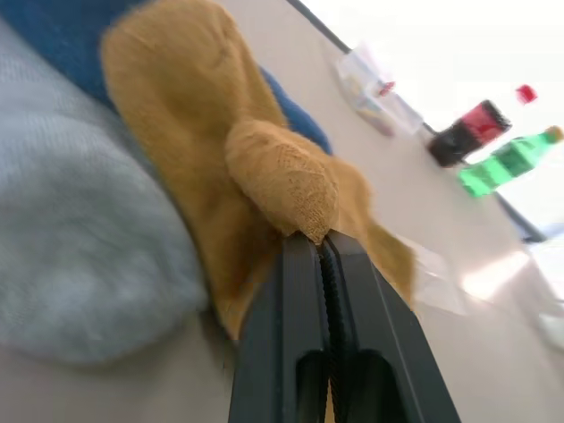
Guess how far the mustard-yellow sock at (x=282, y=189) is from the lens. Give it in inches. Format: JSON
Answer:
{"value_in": 3.8}
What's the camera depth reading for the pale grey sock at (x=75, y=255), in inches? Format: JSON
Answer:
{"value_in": 3.6}
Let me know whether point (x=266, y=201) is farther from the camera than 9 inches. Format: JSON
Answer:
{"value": false}
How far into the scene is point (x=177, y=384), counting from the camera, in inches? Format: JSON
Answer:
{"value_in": 4.1}
